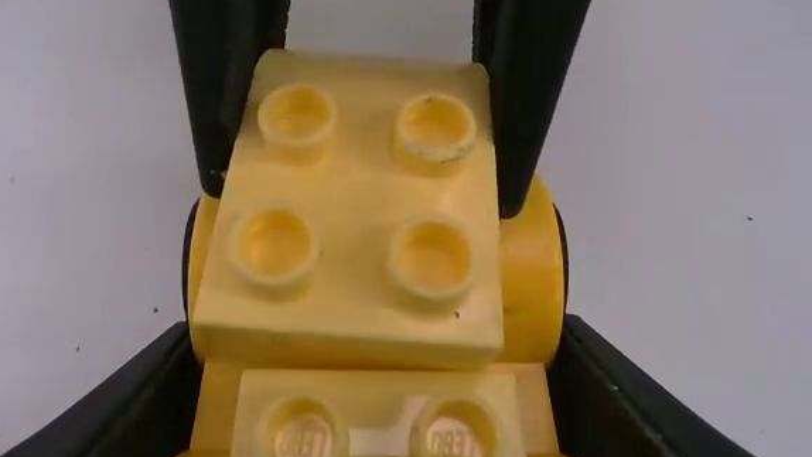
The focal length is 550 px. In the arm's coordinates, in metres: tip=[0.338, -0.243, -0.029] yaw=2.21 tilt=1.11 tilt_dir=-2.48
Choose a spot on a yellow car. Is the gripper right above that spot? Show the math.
Yellow car: at (529, 280)
Spot straight below the gripper: (374, 351)
Gap right in the image: about 0.023 m
Gap up in the image: about 0.003 m
Image right, in the arm's axes = (cos(yaw), sin(yaw)) = (cos(2.21), sin(2.21)) = (-0.597, 0.803)
Image up, in the arm's axes = (-sin(yaw), cos(yaw)) = (-0.803, -0.597)
Move = gap right * image right + gap up * image up = 0.023 * (-0.597, 0.803) + 0.003 * (-0.803, -0.597) = (-0.016, 0.017) m
Goal = tip + move = (0.338, -0.243) + (-0.016, 0.017) = (0.322, -0.226) m
Length of the move = sqrt((-0.016)^2 + 0.017^2) = 0.023 m
Lined up (within 0.02 m)? 0.023 >= 0.02, so no
